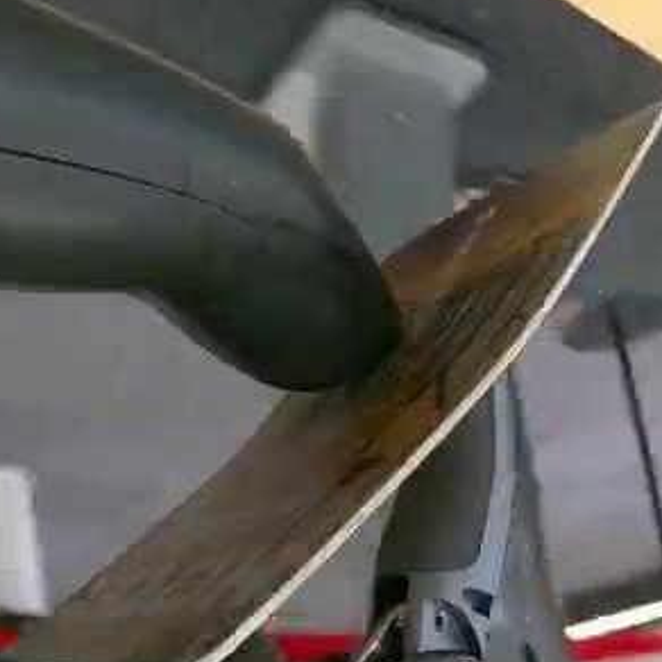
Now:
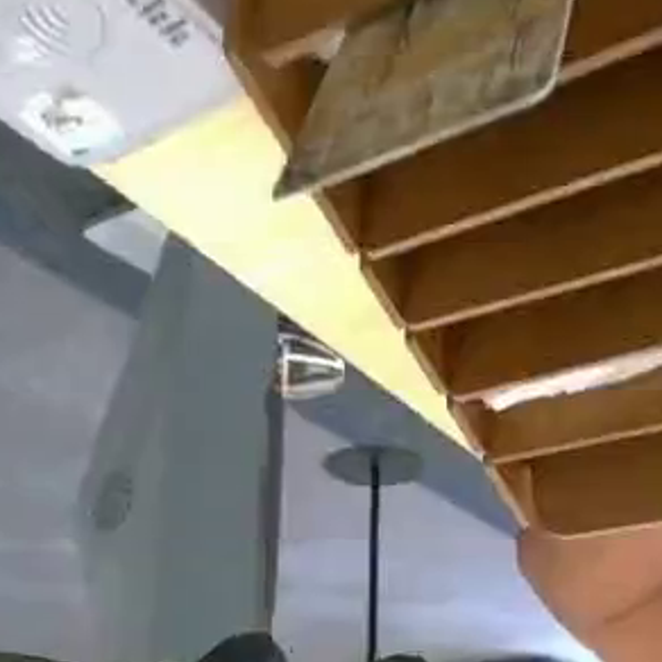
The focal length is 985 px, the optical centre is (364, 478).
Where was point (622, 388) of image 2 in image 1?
out of view
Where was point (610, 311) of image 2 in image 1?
out of view
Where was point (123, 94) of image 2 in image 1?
out of view
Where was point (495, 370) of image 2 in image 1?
out of view
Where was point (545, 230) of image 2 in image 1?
out of view
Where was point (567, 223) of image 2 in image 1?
out of view
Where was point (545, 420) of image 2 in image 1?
out of view
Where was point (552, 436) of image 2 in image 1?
out of view
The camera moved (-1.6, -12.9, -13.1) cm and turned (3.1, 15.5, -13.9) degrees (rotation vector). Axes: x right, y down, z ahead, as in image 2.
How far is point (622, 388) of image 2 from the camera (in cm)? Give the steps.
Match in image 1: out of view, so can't triangulate
Estimated depth ~ 27.0 cm
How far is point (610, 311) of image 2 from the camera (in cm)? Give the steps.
Match in image 1: out of view, so can't triangulate
Estimated depth ~ 25.4 cm
